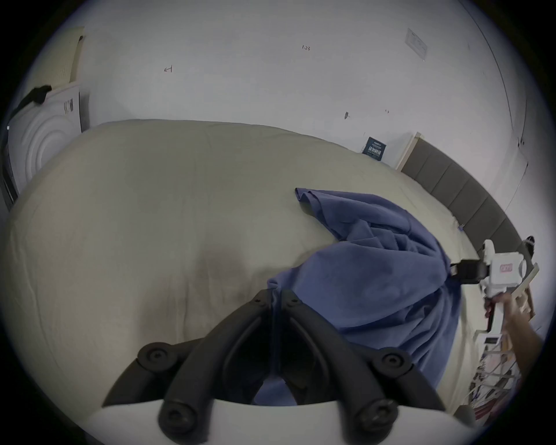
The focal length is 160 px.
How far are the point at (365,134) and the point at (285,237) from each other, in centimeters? 101.3 cm
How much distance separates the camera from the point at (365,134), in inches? 33.4 in
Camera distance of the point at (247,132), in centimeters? 54.5 cm
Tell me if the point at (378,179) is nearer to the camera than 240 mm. no
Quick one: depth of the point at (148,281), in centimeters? 12.6 cm
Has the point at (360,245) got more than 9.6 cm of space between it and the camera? yes
